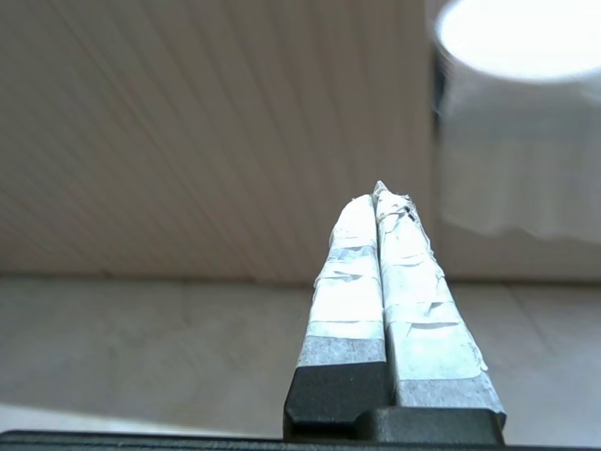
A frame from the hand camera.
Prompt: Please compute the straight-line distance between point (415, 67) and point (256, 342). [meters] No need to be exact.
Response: That's roughly 0.68 m.

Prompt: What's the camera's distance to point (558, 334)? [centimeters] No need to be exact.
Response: Roughly 73 cm.

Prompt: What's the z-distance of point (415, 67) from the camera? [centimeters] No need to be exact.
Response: I'd estimate 46 cm.

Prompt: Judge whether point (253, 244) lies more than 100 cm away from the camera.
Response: no

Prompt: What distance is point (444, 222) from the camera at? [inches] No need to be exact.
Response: The depth is 26 in.

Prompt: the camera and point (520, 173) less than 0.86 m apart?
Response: yes

